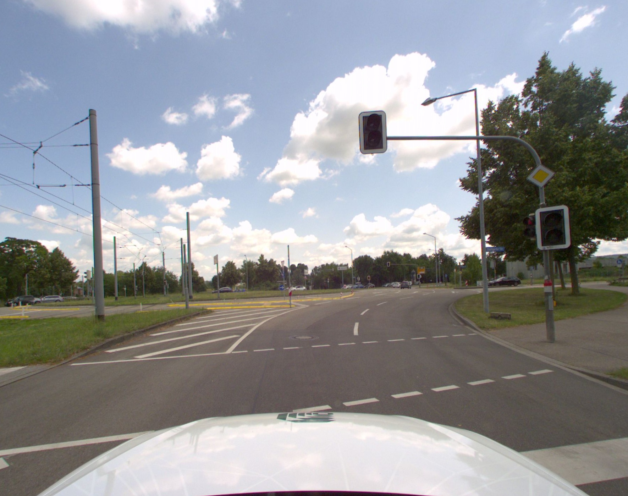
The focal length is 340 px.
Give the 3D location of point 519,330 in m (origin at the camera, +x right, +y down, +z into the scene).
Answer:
(5.93, 2.39, 10.05)

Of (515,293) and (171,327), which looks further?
(515,293)

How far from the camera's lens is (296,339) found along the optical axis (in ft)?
29.8

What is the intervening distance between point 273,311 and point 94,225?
907 cm

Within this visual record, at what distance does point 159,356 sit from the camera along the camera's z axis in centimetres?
696

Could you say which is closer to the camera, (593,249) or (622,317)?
(622,317)

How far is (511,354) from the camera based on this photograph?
7.07m

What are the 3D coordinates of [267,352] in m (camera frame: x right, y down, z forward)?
(-1.05, 2.28, 7.38)

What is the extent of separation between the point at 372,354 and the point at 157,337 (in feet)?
20.5

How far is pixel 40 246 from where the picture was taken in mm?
70864

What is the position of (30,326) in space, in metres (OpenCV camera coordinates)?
(-12.35, 3.36, 14.21)

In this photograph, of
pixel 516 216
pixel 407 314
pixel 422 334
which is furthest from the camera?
pixel 516 216

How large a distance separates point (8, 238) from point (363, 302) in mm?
78476

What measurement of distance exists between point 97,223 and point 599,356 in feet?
52.8

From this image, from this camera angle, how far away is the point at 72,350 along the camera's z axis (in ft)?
23.6

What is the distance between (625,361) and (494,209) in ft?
44.0

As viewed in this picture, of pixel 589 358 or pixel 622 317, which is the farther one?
pixel 622 317

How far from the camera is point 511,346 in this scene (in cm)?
814

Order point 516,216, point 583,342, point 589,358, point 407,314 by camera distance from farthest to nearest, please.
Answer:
point 516,216, point 407,314, point 583,342, point 589,358

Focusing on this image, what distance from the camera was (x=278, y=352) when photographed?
736cm

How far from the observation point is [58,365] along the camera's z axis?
6337 mm

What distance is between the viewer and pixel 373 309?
18336mm

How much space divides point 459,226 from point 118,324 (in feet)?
63.5
